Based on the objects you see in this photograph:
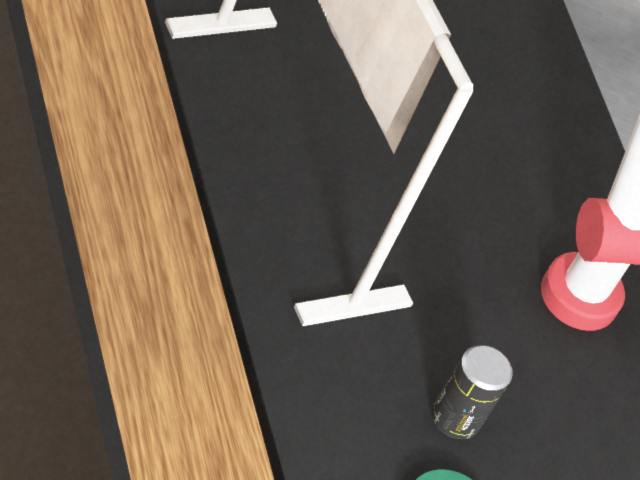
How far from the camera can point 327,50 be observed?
10.197ft

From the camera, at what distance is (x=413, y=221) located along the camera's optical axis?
9.710 feet

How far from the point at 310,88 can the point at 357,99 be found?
0.069m

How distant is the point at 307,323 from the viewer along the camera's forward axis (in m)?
2.794

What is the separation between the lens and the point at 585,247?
2842 millimetres

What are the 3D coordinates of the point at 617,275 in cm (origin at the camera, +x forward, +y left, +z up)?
(287.5, -39.0, -4.7)

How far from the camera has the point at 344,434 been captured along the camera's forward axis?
2.714m

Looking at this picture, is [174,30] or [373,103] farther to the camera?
[174,30]

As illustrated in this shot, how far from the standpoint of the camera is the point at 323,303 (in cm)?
281.4

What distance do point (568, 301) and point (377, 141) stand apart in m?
0.354

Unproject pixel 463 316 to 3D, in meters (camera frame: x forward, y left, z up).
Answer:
(2.884, -0.189, -0.101)

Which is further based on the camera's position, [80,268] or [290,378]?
[290,378]

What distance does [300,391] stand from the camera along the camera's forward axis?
8.972ft

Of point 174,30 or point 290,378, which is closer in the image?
point 290,378

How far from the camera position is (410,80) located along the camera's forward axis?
259.4 centimetres

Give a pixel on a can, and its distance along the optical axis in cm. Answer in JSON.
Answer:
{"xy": [472, 392], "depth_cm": 268.1}

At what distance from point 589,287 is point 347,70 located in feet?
1.582

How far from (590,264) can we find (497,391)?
0.920 feet
